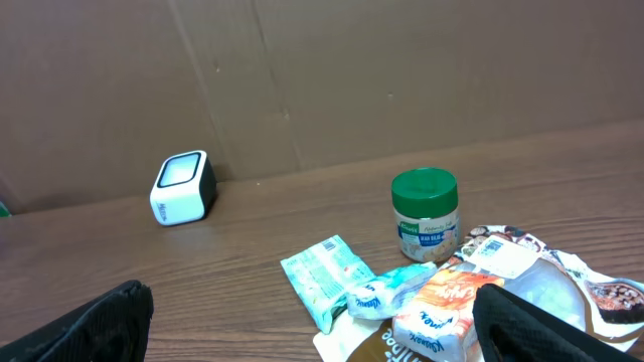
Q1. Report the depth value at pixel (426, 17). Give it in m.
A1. About 0.505 m

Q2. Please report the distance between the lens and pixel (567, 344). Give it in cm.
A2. About 6.1 cm

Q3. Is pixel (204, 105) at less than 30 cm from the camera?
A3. No

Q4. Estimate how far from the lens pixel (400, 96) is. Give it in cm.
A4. About 56.4 cm

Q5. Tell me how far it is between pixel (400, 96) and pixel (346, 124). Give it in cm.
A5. About 10.7 cm

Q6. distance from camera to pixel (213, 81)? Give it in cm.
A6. About 60.2 cm

